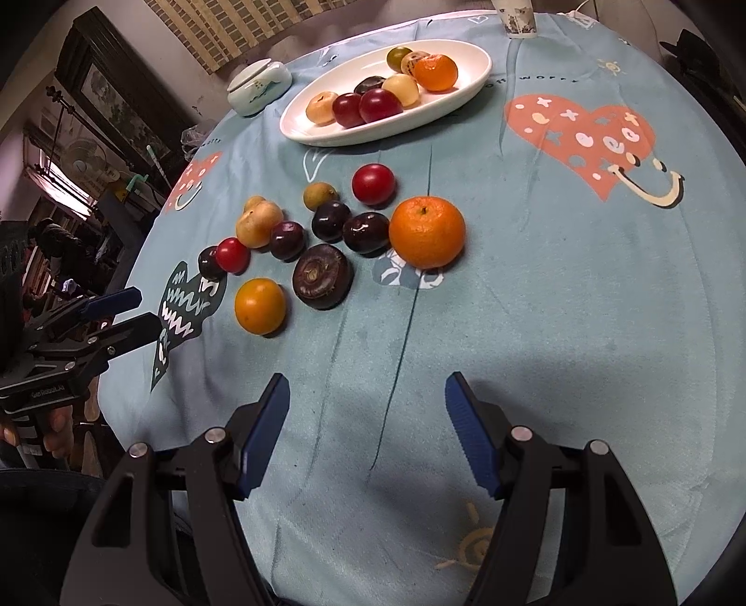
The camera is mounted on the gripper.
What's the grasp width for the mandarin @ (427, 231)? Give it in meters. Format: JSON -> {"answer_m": 0.043}
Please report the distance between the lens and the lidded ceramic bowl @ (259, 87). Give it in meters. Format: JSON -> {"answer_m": 0.381}
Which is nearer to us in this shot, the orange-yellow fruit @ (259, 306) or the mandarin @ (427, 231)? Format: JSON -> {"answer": "mandarin"}
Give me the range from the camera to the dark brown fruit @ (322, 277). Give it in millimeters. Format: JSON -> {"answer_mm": 177}
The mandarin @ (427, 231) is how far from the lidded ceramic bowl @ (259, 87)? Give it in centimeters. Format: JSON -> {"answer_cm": 48.5}
